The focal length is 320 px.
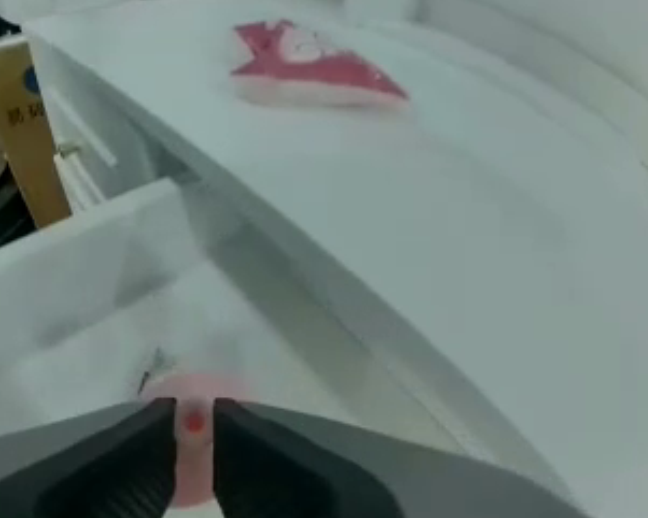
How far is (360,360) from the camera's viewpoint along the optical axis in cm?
23.9

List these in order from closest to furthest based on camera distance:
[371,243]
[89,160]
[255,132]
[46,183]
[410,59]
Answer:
1. [371,243]
2. [255,132]
3. [89,160]
4. [410,59]
5. [46,183]

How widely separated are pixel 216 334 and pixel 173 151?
0.129 metres

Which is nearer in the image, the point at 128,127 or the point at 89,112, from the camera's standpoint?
the point at 128,127

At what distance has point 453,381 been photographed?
0.336 ft

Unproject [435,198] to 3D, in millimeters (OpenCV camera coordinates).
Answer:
(53, -27, 158)

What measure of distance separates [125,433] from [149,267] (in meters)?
0.157

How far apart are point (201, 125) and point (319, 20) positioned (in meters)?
0.364

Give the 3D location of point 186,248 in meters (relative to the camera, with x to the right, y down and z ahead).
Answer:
(-0.100, -0.007, 0.225)

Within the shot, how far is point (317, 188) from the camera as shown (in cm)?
13.7

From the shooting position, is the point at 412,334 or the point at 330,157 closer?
the point at 412,334

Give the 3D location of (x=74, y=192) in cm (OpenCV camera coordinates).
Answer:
(-37.3, -10.3, 38.9)

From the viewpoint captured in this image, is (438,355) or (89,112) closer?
(438,355)

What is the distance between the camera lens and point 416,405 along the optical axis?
0.759ft

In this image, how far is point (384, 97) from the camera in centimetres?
18.6

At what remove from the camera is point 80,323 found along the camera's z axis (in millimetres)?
177

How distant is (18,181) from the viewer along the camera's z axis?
0.560 metres

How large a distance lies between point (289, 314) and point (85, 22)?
410 mm

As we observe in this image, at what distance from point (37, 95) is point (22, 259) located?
709 mm

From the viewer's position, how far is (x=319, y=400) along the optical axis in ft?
0.696

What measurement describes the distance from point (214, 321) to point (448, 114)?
23.2 cm

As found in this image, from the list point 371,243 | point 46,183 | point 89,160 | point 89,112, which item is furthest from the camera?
point 46,183

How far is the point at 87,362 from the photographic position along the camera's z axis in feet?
0.548
